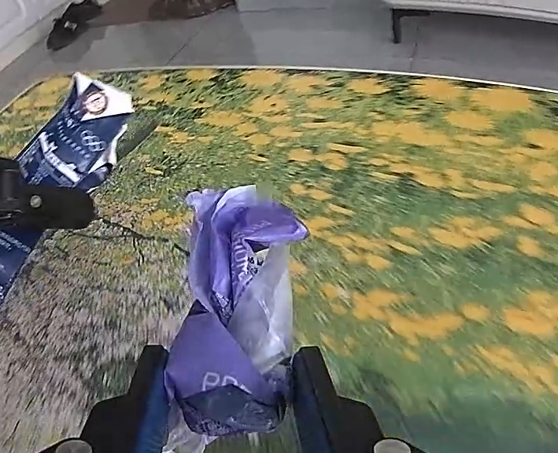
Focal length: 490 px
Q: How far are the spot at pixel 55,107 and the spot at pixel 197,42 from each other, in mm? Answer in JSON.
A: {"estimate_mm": 1319}
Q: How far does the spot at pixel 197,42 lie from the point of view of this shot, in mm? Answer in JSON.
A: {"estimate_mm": 1601}
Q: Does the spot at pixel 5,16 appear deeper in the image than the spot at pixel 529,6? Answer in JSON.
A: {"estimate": true}
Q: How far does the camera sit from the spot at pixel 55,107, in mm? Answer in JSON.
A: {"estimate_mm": 399}
